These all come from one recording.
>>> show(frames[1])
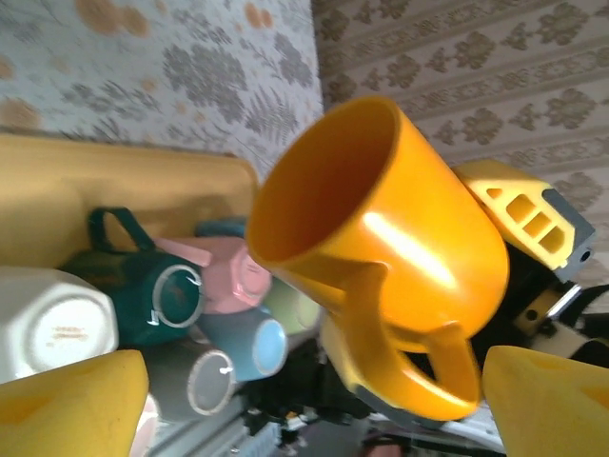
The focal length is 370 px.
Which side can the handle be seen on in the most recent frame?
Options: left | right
left
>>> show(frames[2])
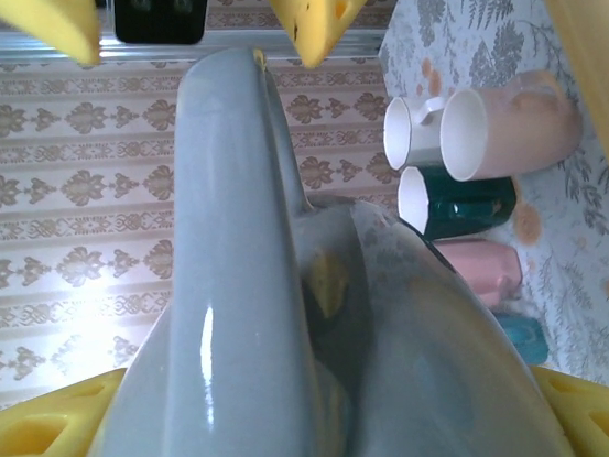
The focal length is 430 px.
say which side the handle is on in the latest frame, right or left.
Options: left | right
right
